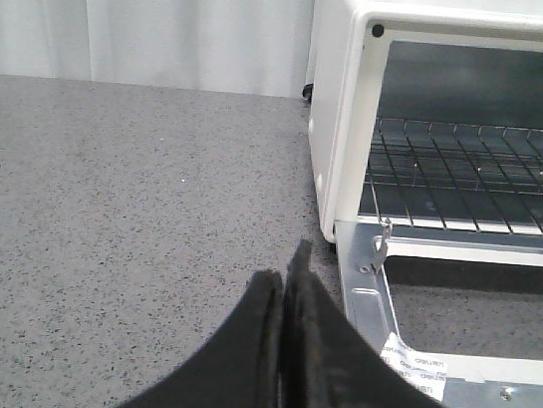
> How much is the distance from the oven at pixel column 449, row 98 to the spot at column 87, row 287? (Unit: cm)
42.4
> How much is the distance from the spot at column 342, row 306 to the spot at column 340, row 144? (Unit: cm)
12.0
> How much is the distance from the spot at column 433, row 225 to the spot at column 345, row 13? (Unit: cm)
17.8
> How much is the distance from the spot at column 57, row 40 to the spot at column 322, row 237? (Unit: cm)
50.7
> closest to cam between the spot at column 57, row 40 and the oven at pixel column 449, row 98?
oven at pixel column 449, row 98
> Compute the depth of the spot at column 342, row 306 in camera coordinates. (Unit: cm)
36.3
